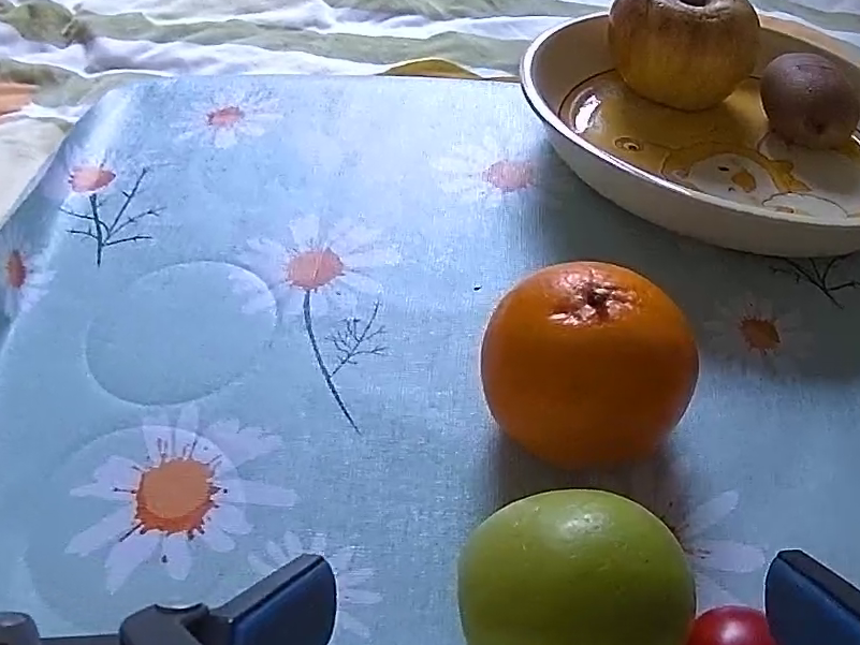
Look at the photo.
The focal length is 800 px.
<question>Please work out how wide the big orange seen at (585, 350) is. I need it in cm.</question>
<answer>5.9 centimetres</answer>
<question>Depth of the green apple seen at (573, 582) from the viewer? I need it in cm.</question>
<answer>15.0 centimetres</answer>
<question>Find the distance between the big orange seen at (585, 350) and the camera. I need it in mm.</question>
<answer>202 millimetres</answer>
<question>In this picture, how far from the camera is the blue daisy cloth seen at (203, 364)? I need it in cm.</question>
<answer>24.3 centimetres</answer>
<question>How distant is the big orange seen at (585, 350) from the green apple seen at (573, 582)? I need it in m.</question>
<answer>0.070 metres</answer>
